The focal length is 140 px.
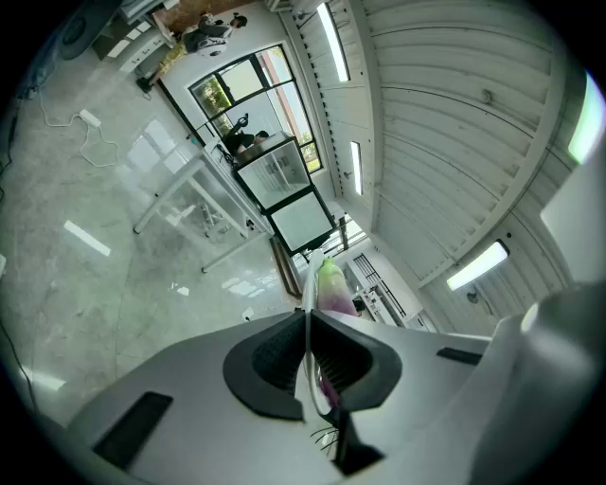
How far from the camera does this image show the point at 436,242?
1967mm

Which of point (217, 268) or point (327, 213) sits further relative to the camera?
point (217, 268)

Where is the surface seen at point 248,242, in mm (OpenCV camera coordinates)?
(-470, -1, 1159)

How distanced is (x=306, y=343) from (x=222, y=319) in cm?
140.1

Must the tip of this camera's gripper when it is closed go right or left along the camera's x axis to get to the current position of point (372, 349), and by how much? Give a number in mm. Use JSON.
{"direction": "right", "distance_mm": 24}

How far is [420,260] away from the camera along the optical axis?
2.564 metres

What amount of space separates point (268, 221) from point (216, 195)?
1.513ft

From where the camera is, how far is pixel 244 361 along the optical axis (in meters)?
0.048

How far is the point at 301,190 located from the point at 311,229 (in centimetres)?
32.2

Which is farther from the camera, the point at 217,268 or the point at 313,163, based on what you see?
the point at 313,163

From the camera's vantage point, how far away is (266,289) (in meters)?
2.323

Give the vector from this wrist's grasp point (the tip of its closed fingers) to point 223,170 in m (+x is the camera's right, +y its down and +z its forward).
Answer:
(-0.492, -0.483, 0.634)

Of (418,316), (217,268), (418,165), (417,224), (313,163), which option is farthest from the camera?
(313,163)

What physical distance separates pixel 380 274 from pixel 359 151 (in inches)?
123.56

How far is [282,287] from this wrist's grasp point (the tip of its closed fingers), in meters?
3.141

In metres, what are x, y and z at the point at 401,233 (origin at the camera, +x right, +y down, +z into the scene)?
(2.187, -0.194, 2.841)

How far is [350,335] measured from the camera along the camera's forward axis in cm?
6.6

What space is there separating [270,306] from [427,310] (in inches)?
133.70

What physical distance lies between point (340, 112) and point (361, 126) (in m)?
0.685

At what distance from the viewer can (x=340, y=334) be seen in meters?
0.071

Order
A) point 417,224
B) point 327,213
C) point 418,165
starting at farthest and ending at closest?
point 417,224, point 418,165, point 327,213

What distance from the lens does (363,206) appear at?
3980mm

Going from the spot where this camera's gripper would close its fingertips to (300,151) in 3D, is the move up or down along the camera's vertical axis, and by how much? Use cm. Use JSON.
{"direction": "up", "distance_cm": 68.8}

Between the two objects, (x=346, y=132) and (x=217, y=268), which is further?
(x=346, y=132)

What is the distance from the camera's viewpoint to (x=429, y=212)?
1853mm

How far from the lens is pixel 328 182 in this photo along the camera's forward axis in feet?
14.728

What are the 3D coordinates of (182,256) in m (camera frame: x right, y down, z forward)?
(-1.060, 0.123, 1.019)
